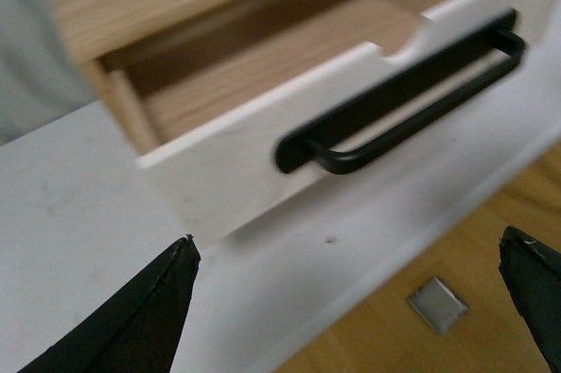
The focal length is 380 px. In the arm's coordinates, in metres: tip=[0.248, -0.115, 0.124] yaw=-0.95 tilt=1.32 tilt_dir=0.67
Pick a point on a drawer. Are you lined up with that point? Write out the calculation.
Drawer: pixel (284, 142)
Where the gripper would land if it went straight down: below the picture
Gap right in the picture ≈ -0.027 m
Gap up in the picture ≈ 0.094 m
Picture right, in the arm's axes = (cos(yaw), sin(yaw)) = (cos(-0.95), sin(-0.95)) = (0.582, -0.813)
Picture up, in the arm's axes = (-sin(yaw), cos(yaw)) = (0.813, 0.582)
Move = gap right × picture right + gap up × picture up = -0.027 × (0.582, -0.813) + 0.094 × (0.813, 0.582) = (0.061, 0.077) m
New position = tip + move = (0.248, -0.115) + (0.061, 0.077) = (0.309, -0.038) m
Distance to move = √(0.061² + 0.077²) = 0.098 m
Lined up (within 0.02 m)? 0.098 ≥ 0.02, so no
